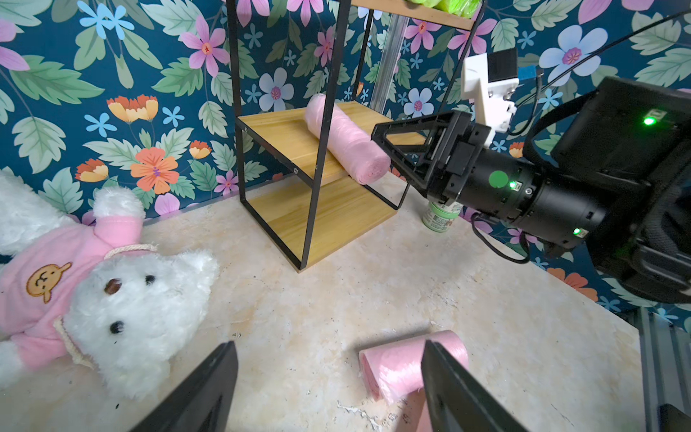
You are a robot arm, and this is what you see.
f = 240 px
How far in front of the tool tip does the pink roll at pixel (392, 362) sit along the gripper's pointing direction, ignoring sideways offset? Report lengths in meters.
0.123 m from the fingertips.
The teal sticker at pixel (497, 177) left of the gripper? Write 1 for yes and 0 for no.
0
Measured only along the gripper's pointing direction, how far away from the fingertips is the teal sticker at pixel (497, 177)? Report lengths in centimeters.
I'd say 13.3 cm.
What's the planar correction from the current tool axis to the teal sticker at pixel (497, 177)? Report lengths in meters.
The gripper should go 0.138 m right and 0.025 m up.
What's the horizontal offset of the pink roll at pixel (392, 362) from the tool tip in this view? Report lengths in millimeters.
70 mm right, approximately.
